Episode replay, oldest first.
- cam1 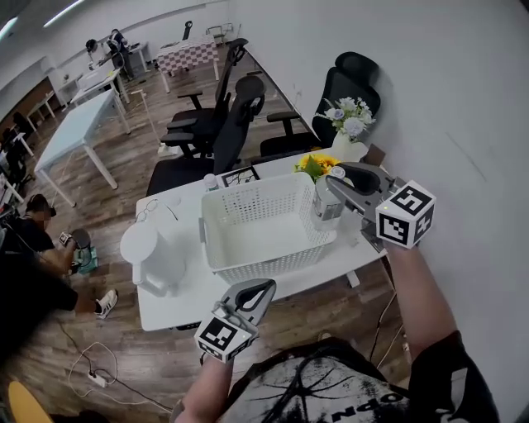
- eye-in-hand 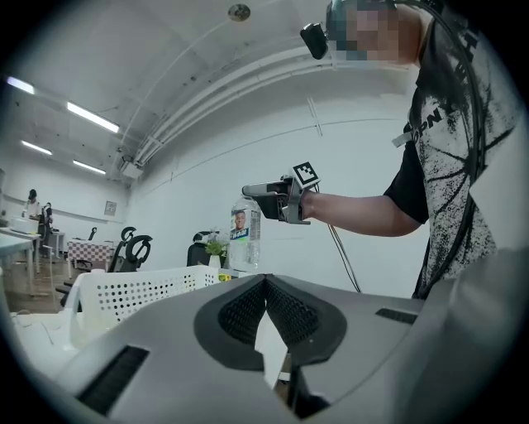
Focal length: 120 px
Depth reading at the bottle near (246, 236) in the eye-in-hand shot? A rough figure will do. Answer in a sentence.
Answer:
The bottle near (246, 236) in the eye-in-hand shot sits about 27 cm away.
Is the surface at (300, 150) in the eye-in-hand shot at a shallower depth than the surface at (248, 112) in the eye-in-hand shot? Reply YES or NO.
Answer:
YES
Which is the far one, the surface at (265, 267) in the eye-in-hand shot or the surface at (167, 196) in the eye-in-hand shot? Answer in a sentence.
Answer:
It would be the surface at (167, 196) in the eye-in-hand shot.
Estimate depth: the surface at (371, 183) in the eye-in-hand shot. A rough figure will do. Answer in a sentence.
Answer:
Its depth is about 83 cm.
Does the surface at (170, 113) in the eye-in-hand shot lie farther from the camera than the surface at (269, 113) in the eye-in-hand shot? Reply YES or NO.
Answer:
YES
